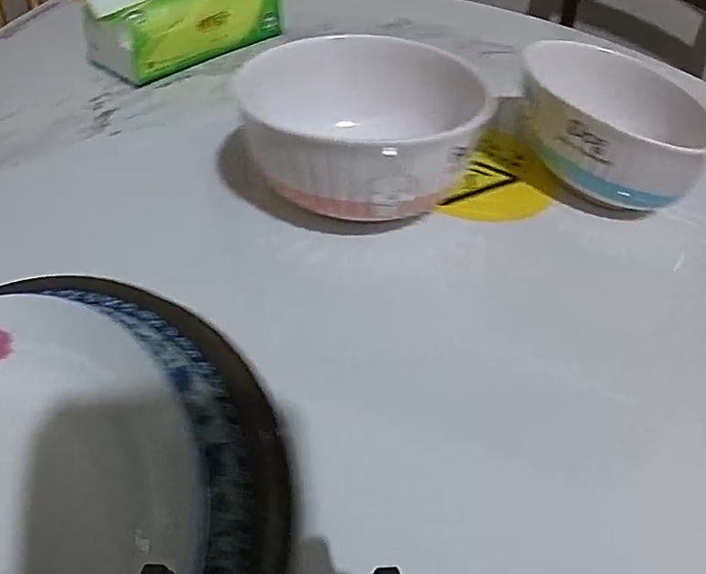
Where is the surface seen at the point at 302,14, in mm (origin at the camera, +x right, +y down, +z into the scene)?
(-36, -257, 481)

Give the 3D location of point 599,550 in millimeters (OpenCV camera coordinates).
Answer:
(86, 82, 162)

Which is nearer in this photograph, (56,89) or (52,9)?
(56,89)

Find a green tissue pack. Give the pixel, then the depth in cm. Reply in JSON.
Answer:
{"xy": [187, 20], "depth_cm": 36.8}

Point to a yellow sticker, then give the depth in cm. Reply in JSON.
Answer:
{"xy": [490, 195], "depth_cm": 28.8}

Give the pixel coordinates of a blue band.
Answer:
[620, 193]

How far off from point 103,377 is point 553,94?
230mm

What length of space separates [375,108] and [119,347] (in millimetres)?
194

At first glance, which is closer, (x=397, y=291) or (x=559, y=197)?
(x=397, y=291)

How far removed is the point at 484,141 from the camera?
1.067ft

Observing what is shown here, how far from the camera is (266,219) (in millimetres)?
268

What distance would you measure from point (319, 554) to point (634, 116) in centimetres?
30.9

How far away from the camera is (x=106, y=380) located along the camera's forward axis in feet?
0.56

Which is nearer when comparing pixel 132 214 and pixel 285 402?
pixel 285 402

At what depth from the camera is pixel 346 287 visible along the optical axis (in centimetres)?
23.7

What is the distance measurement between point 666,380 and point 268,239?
18.7 centimetres

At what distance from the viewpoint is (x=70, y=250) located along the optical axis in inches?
10.07

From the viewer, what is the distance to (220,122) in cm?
33.5

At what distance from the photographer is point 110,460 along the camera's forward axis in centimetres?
17.0

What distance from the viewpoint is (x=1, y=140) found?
1.140 feet
